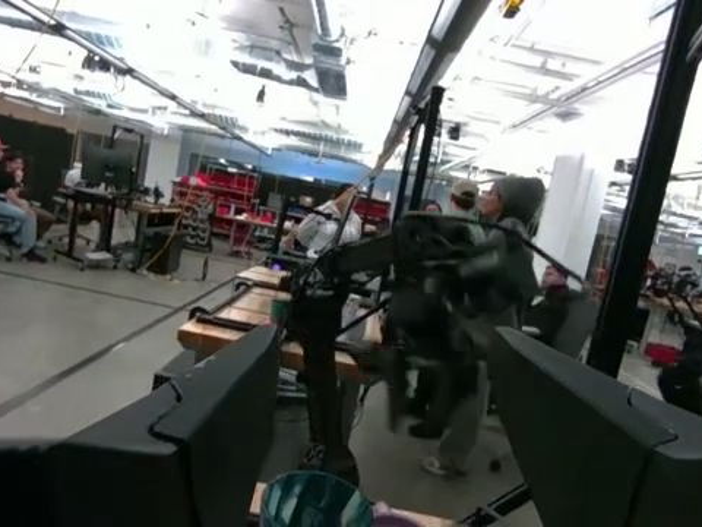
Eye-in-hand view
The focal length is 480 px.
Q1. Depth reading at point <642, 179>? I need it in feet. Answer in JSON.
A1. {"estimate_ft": 2}

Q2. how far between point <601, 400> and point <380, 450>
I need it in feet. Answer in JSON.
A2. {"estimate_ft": 9}

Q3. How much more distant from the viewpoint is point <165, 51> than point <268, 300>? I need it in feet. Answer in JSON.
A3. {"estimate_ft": 10}

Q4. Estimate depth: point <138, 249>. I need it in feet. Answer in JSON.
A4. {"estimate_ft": 19}

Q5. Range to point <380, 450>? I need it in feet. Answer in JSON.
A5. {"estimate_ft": 9}

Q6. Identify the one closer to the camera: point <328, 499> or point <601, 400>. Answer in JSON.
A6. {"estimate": "point <601, 400>"}

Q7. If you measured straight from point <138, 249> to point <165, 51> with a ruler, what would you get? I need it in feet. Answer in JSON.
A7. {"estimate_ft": 8}

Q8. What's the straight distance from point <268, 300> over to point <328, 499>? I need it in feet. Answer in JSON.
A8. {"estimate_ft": 6}

